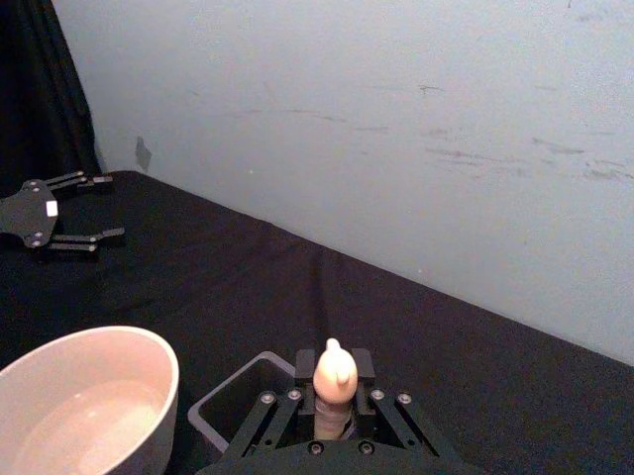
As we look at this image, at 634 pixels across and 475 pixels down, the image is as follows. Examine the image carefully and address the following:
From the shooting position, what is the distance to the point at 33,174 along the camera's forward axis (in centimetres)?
87.8

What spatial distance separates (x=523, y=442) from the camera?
28.7 centimetres

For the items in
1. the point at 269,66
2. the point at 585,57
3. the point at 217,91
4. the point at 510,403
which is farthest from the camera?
the point at 217,91

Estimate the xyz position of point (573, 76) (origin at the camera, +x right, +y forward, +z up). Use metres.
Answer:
(0.200, 0.298, 0.125)

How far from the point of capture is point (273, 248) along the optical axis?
535 mm

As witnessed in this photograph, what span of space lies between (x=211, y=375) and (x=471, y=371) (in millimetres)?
232

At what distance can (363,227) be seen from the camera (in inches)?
19.55

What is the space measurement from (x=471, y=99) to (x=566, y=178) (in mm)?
107

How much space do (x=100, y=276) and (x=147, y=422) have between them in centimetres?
26.0

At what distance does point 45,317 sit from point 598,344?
0.57 metres

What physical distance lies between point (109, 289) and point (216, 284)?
0.13 metres

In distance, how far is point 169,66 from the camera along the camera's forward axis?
2.057ft

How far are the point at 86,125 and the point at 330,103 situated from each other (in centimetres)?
70.9

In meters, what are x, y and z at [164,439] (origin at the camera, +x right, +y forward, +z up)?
(-0.095, 0.246, -0.129)

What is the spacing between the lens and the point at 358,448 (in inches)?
3.85

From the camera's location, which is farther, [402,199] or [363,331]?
[402,199]

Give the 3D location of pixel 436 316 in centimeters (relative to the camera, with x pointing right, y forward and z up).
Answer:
(12.8, 41.0, -8.3)

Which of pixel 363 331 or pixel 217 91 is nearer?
pixel 363 331

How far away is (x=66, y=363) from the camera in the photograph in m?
0.29

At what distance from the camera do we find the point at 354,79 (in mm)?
422

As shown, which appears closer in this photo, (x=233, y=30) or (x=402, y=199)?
(x=402, y=199)

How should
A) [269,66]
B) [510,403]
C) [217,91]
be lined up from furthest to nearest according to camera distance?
[217,91] > [269,66] > [510,403]

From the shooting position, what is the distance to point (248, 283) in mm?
469
